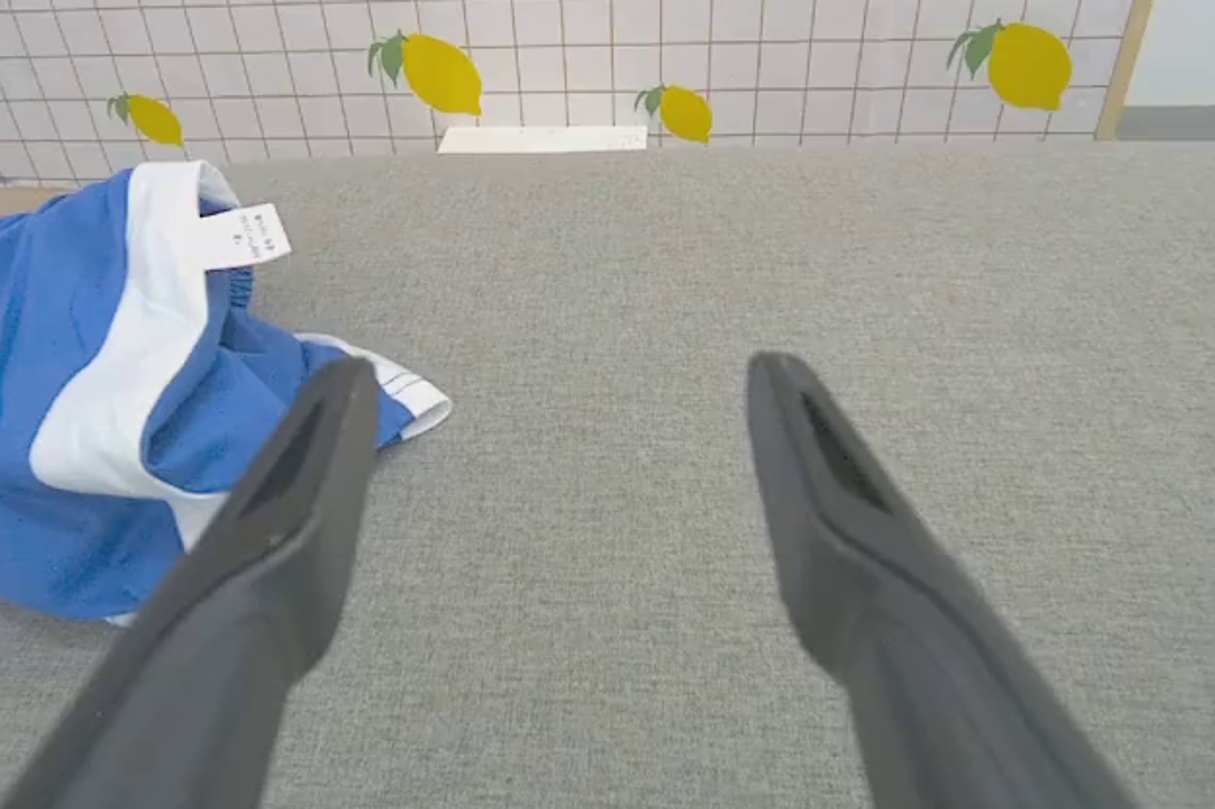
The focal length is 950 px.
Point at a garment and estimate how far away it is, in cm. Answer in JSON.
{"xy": [72, 379], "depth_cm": 25.6}
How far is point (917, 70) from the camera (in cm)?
94.4
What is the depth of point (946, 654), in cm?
7.1
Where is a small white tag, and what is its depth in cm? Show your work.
Pixel: (237, 239)
Opposite edges: (188, 248), (281, 229)
Apparent size = √((281 - 188)² + (248 - 229)²) = 95 px
True size ≈ 2.8 cm
Distance from the camera = focal length × true size / apparent size = 950 × 2.8 / 95 = 28.0 cm
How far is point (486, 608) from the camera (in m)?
0.265
